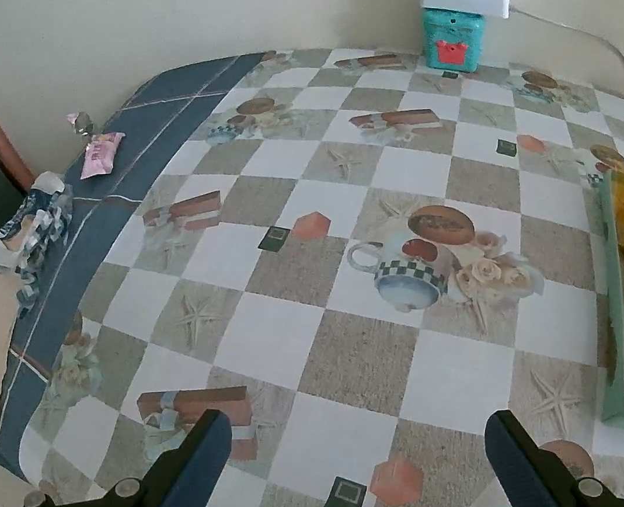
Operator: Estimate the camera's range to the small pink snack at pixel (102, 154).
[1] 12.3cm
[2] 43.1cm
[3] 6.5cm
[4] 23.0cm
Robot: 2
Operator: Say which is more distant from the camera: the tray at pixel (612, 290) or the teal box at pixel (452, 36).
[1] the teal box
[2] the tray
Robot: 1
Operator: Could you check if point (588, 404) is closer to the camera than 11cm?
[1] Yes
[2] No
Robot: 2
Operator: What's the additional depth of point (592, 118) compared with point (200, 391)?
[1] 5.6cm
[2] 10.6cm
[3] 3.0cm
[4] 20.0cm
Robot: 2
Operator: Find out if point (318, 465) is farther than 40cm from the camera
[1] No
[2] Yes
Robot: 1
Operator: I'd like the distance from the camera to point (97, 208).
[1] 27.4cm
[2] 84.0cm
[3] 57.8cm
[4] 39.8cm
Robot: 4
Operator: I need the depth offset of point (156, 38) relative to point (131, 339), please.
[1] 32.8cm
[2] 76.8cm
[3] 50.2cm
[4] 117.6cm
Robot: 1
